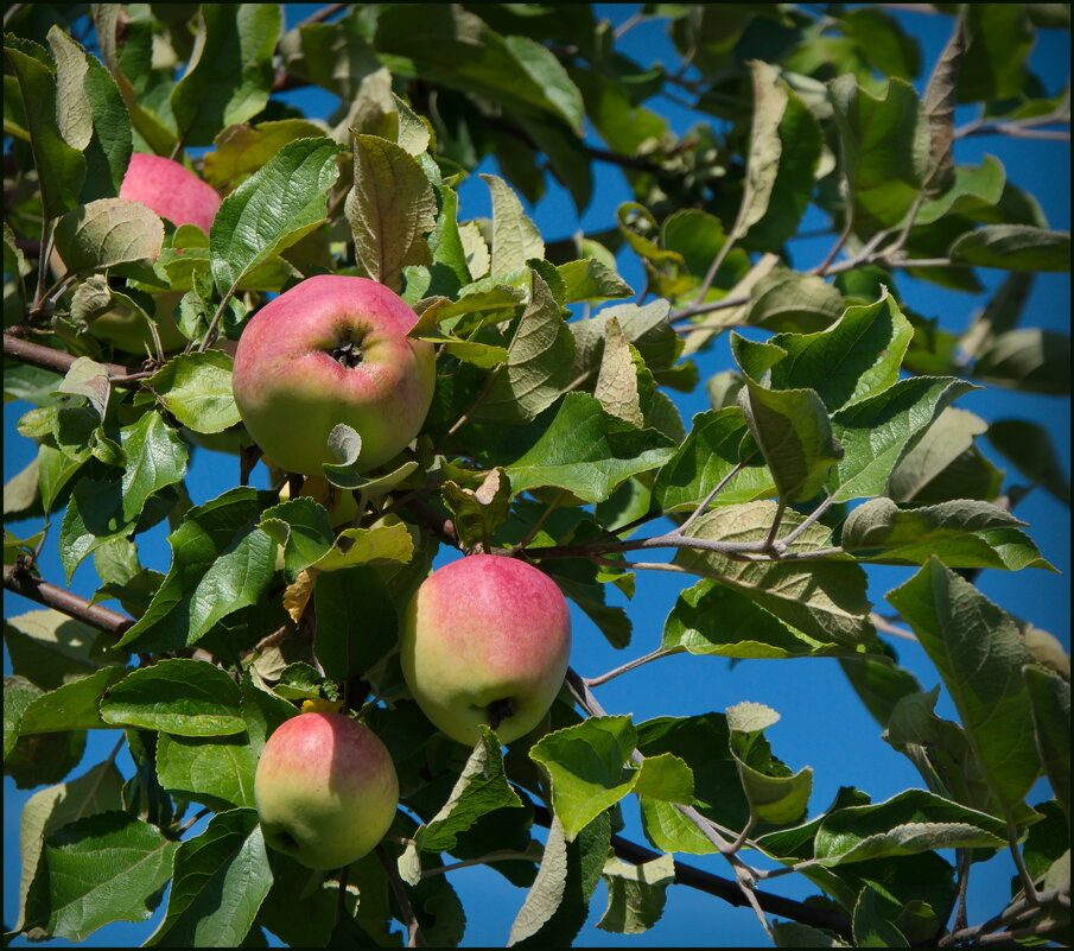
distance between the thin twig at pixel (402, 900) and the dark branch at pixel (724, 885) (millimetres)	126
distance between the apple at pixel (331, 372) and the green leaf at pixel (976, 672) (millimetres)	249
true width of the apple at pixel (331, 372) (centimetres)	7
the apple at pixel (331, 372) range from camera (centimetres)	60
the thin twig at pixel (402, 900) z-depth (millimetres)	652
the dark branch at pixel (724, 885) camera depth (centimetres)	67
